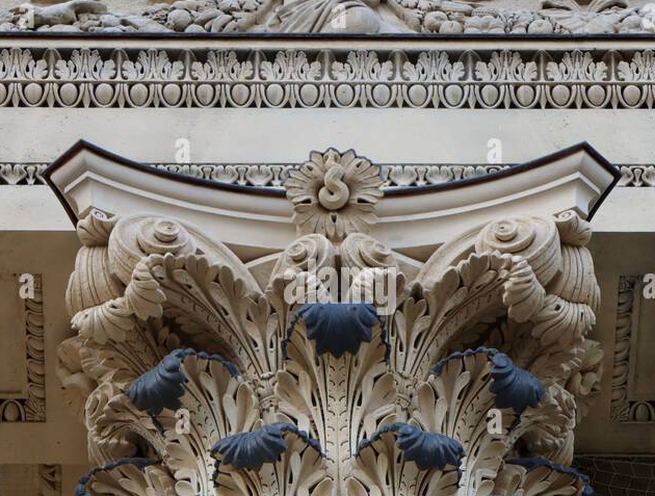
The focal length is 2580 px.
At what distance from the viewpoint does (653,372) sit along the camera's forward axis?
14.3 meters

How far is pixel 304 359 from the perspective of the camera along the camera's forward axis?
12552mm

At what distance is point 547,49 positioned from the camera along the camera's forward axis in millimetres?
14626

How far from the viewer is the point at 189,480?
12.4 metres

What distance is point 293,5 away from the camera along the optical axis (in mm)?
15159

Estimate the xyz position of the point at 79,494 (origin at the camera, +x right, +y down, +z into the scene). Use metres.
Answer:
(-1.25, 1.24, 12.96)

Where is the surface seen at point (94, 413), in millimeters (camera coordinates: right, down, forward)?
(-1178, 834, 13001)

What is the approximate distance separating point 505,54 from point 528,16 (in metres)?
0.71

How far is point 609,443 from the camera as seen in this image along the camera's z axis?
14.5m

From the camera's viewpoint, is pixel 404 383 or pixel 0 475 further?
pixel 0 475

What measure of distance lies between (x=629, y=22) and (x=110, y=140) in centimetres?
320

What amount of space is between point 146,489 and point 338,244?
1.55 meters

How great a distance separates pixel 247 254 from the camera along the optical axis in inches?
517

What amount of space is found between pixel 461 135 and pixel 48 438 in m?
2.86

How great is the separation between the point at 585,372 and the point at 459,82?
6.48 feet

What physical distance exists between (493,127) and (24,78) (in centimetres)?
263

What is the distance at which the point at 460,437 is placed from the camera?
1260 cm

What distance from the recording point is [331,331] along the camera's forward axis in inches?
489

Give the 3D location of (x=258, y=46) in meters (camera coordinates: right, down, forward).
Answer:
(-0.39, -1.14, 14.66)
